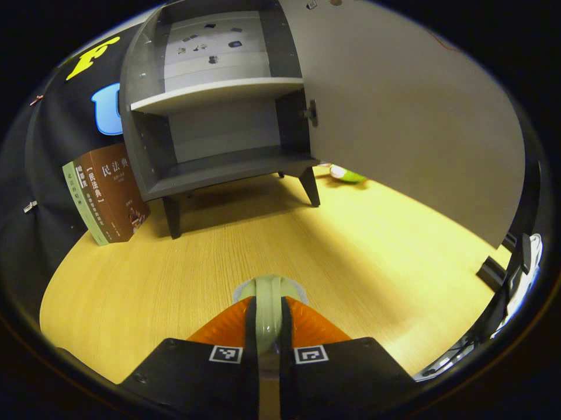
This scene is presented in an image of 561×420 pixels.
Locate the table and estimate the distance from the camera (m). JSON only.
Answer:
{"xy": [362, 256], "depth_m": 0.273}

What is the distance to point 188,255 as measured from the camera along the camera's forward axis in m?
0.31

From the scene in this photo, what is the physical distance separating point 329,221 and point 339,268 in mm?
133

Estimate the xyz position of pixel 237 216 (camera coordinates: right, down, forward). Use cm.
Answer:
(-9.9, 1.6, 42.4)

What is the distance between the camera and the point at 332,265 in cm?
26.7

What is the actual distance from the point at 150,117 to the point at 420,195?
0.51 metres

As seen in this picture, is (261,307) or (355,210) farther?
(355,210)

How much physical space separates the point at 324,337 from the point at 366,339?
23mm

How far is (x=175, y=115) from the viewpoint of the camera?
424mm

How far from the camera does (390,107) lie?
0.495ft

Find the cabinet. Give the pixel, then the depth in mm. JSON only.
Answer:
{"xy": [223, 105], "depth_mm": 451}

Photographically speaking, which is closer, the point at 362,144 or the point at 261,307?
the point at 261,307

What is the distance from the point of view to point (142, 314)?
180 mm

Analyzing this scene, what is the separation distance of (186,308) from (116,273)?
0.21 meters

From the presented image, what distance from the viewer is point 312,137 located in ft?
1.10

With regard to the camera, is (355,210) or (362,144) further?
(355,210)

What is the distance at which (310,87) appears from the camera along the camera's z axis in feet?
0.91

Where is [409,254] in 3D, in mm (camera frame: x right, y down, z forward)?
(223, 85, 257)

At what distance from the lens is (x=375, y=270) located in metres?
0.24
